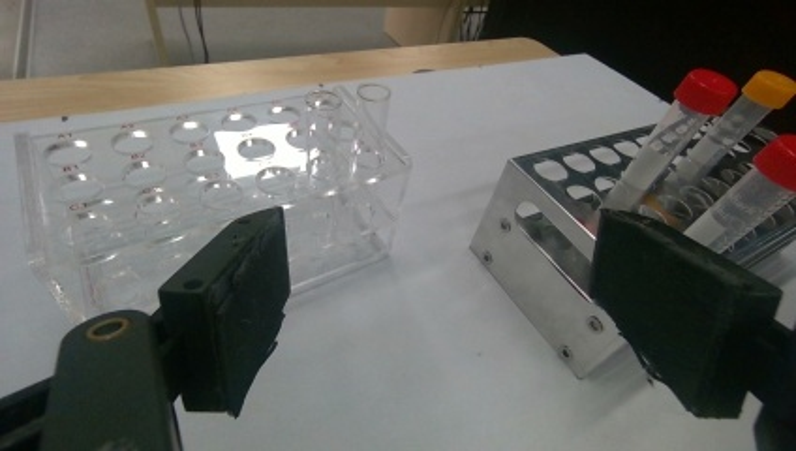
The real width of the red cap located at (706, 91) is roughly 0.8 inches.
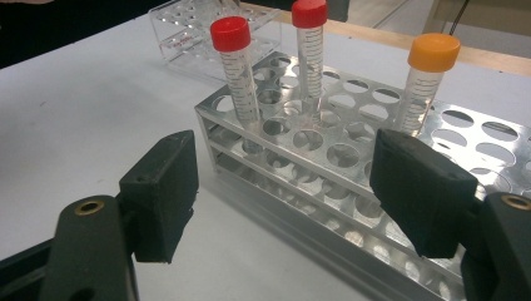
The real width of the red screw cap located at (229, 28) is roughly 0.8 inches.
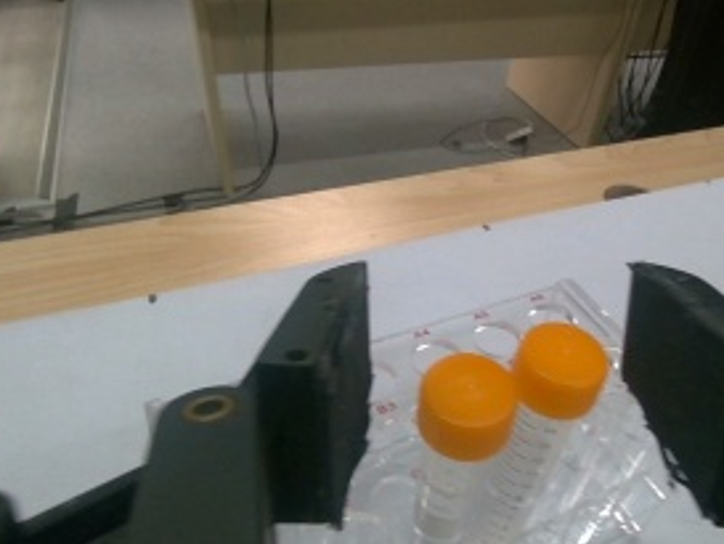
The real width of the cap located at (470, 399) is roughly 0.7 inches.
